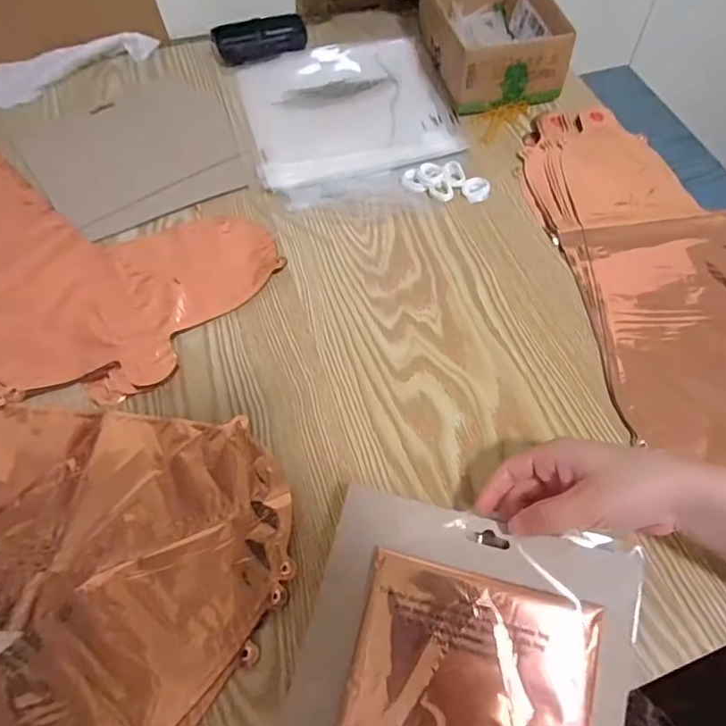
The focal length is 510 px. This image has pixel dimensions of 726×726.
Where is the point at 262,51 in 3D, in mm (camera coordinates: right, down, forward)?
(-120, -385, 650)

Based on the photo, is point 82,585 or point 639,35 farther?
point 639,35

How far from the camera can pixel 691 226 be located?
0.437 meters

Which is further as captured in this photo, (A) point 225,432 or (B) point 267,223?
(B) point 267,223

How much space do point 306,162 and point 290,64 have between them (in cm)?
18.2

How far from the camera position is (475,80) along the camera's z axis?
1.772ft

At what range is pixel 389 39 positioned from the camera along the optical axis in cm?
63.8

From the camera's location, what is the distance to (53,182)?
55.7cm

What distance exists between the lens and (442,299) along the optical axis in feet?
1.474

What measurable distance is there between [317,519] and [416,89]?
1.602ft

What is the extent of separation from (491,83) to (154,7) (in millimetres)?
432

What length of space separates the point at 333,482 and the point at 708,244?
15.46 inches

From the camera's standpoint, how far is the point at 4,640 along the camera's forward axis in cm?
34.2

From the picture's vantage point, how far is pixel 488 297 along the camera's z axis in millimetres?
447

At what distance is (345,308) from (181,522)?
0.214m

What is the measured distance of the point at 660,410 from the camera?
0.375 m

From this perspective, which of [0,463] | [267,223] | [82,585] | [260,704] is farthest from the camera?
[267,223]

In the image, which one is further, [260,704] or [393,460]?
[393,460]

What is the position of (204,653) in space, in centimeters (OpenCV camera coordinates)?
(-9.7, 18.0, 32.2)

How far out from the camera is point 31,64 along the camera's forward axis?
2.150ft

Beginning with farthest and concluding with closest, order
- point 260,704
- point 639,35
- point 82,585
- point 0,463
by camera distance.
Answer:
1. point 639,35
2. point 0,463
3. point 82,585
4. point 260,704

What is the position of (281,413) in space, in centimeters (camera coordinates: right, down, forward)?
(-6.1, 3.9, 40.3)

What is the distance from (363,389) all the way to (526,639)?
209mm
